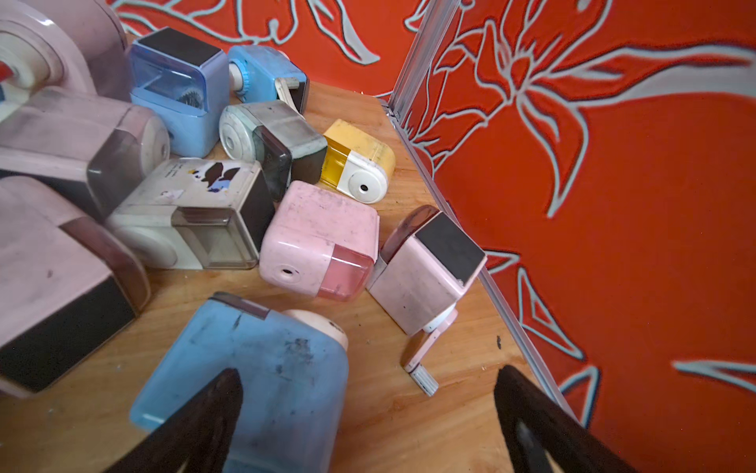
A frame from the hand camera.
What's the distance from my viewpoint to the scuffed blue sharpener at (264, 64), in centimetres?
It's roughly 29.1 centimetres from the lens.
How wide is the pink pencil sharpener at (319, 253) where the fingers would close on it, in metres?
Approximately 0.075 metres.
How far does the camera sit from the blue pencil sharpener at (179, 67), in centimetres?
Looks like 20.2 centimetres.
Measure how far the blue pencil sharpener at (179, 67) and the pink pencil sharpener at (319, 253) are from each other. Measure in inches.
Roughly 6.8 inches.
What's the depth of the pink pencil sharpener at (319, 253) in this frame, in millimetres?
179 millimetres or so.
